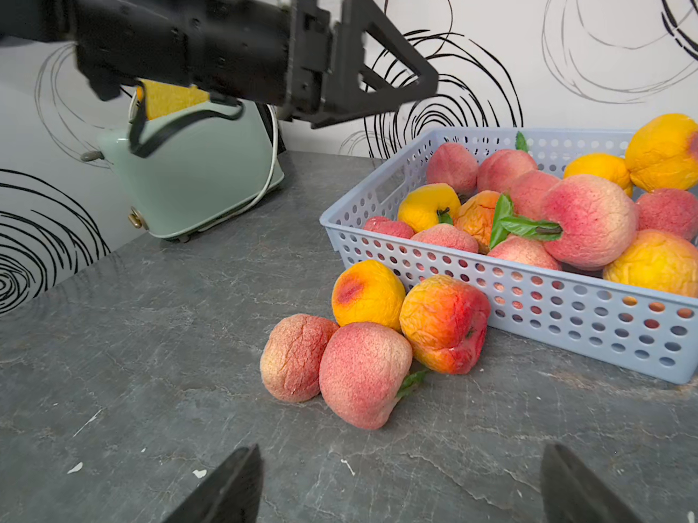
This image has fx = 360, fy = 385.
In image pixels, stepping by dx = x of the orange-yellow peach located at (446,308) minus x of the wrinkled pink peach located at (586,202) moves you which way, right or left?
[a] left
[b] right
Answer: [a]
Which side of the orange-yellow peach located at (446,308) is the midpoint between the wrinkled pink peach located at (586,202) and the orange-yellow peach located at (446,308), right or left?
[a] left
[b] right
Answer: [b]
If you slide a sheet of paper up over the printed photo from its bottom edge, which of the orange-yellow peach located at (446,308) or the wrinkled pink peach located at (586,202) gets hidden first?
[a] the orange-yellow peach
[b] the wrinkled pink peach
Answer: [a]
